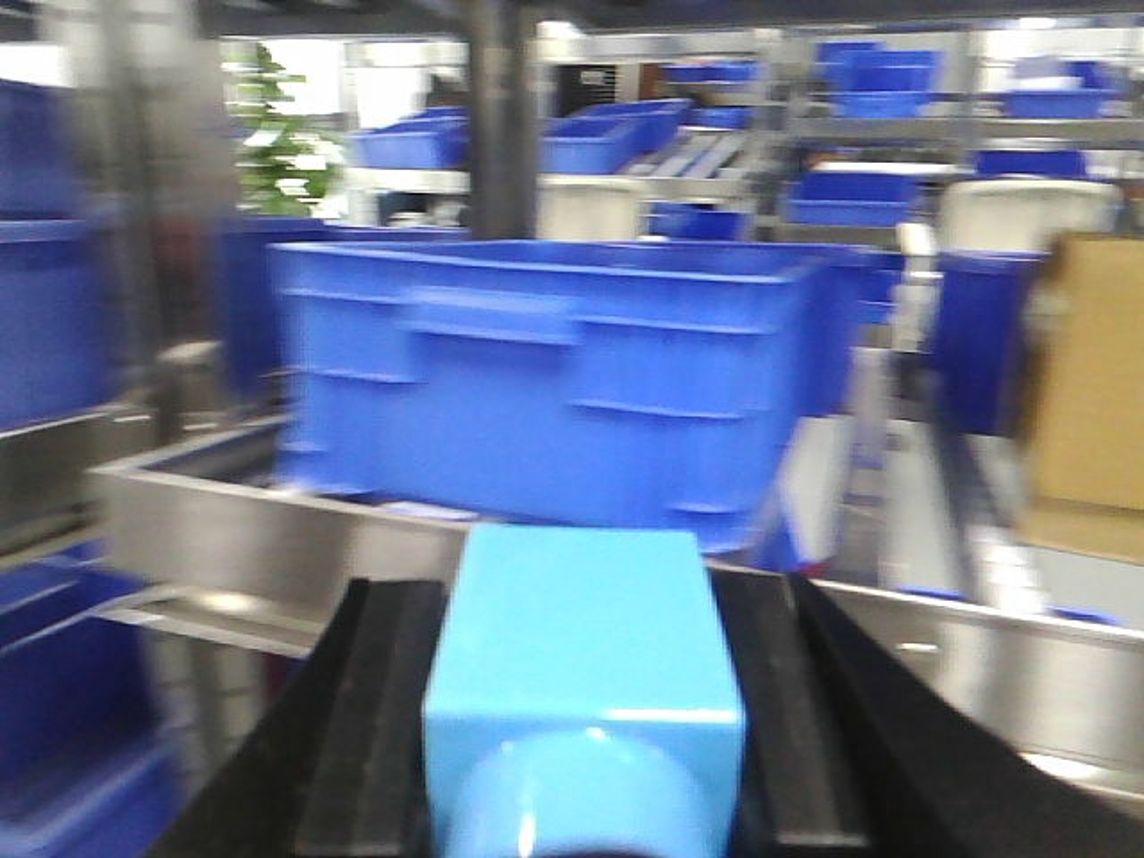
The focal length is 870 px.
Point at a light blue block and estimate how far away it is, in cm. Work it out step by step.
Position in the image: (585, 723)
Edges: (428, 691), (737, 691)
Span in pixels = 737 − 428 = 309 px
Real span ≈ 3.0 cm
Depth = focal length × real span / span in pixels = 870 × 3.0 / 309 = 8.4 cm
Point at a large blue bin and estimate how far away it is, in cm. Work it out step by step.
Position in the image: (54, 331)
Edges: (55, 222), (55, 417)
Span in pixels = 417 − 222 = 195 px
Real span ≈ 15.4 cm
Depth = focal length × real span / span in pixels = 870 × 15.4 / 195 = 68.7 cm
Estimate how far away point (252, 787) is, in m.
0.074
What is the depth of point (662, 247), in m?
0.872
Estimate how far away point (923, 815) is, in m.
0.069
